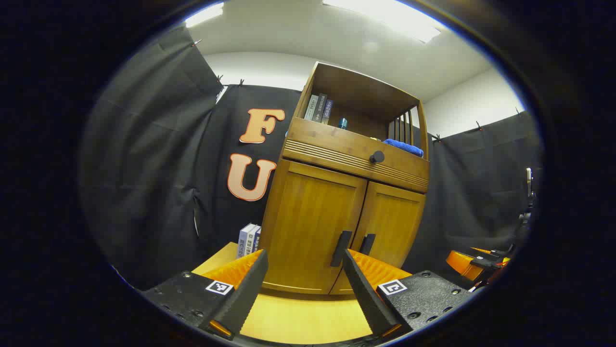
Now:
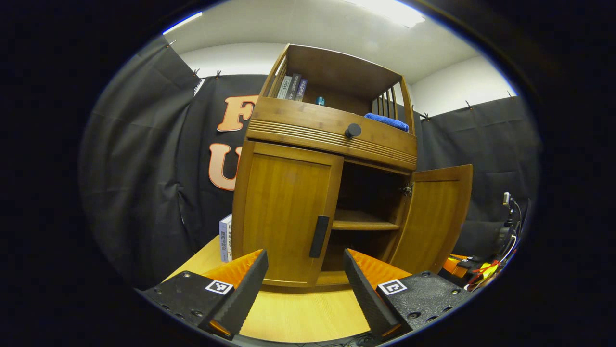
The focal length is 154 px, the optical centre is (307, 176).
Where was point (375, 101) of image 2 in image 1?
[392, 123]
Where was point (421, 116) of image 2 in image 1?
[433, 138]
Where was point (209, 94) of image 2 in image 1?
[232, 103]
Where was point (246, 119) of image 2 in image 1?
[269, 133]
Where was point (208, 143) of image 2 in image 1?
[229, 152]
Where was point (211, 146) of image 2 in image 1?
[232, 156]
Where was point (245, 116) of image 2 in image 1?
[268, 130]
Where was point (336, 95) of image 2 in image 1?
[356, 116]
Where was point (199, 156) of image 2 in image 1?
[218, 164]
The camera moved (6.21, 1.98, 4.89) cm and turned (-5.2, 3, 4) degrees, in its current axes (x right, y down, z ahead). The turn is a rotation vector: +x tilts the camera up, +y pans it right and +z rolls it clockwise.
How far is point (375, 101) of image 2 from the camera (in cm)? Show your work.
Match in image 1: (392, 123)
Lens distortion: too large to triangulate
Estimated depth ≈ 81.3 cm
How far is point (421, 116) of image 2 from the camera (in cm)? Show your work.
Match in image 1: (433, 138)
Lens distortion: too large to triangulate
Estimated depth ≈ 105.1 cm
